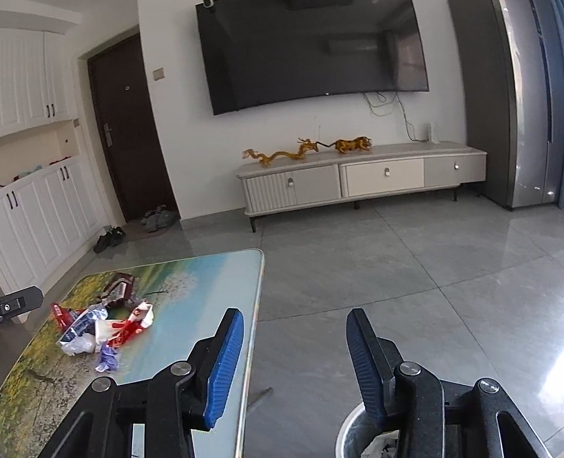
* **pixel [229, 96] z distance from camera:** 5.4 feet
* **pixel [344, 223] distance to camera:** 5.6 feet
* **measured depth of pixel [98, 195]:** 8.0 feet
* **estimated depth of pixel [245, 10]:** 4.6 feet
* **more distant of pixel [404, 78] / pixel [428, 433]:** pixel [404, 78]
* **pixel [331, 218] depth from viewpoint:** 5.9 feet
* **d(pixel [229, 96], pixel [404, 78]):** 3.9 feet
